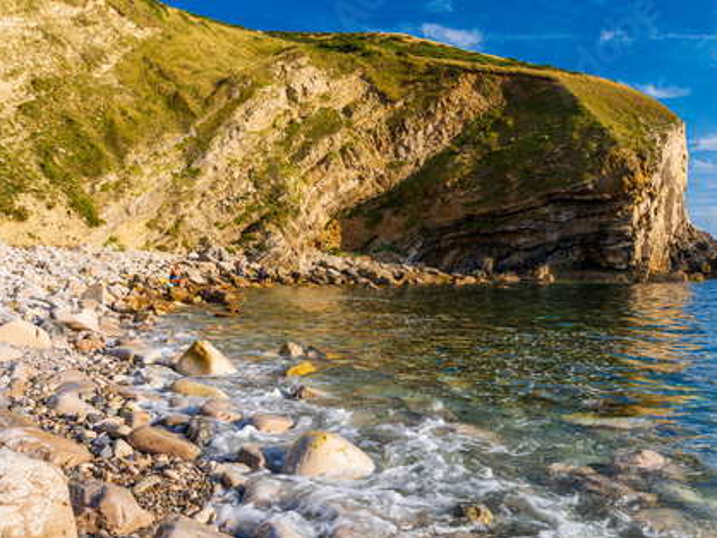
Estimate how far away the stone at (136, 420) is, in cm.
585.5
